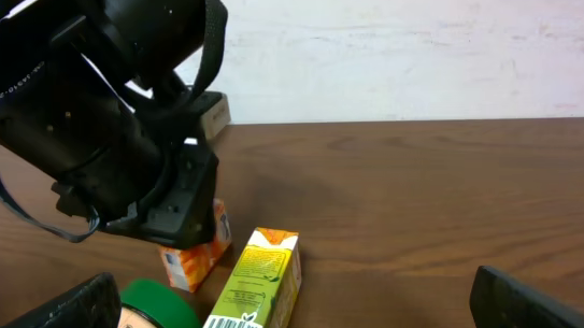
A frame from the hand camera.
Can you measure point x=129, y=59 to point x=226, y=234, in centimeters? Between point x=129, y=59 and point x=226, y=234, the distance is 21.4 centimeters.
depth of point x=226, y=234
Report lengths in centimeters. From the lens, point x=226, y=234 is about 34.3 centimeters away.
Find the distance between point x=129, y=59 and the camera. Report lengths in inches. The distance between the lens and point x=129, y=59 is 6.5 inches.
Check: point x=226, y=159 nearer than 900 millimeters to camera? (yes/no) yes
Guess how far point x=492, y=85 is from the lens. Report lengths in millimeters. The distance from the camera to point x=492, y=85 is 562 millimeters.
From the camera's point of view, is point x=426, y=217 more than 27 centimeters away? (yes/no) yes
